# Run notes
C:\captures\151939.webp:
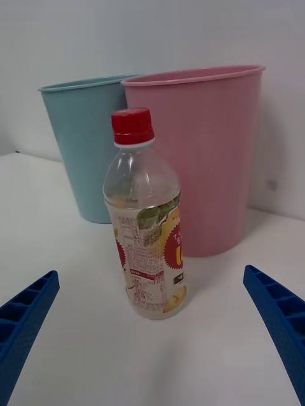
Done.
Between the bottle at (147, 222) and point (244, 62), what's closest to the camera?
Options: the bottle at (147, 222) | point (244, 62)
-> the bottle at (147, 222)
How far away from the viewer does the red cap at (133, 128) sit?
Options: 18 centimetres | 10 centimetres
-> 18 centimetres
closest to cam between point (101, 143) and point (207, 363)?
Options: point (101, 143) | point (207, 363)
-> point (207, 363)
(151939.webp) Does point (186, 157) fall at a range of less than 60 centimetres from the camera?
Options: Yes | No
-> Yes
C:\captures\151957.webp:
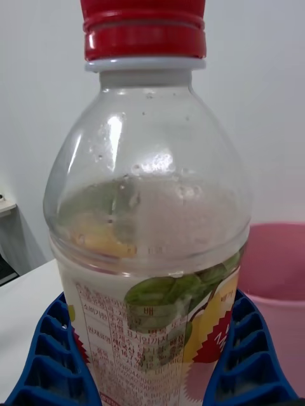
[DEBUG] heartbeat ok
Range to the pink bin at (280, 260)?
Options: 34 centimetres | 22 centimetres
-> 34 centimetres
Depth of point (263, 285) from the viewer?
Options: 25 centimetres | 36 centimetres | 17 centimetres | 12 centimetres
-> 36 centimetres
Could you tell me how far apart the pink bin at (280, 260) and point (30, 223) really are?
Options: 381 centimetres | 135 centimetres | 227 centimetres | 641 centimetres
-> 135 centimetres
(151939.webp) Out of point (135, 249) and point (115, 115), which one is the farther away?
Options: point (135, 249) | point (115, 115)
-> point (135, 249)
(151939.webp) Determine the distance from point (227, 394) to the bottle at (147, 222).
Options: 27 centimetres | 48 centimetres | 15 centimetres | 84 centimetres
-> 15 centimetres
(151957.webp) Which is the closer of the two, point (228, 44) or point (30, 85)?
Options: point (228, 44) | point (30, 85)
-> point (228, 44)
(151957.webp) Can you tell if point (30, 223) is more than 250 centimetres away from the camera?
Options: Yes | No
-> No
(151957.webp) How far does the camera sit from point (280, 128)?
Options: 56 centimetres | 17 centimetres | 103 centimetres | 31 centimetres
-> 31 centimetres
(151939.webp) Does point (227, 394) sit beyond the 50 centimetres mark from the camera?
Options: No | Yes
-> No
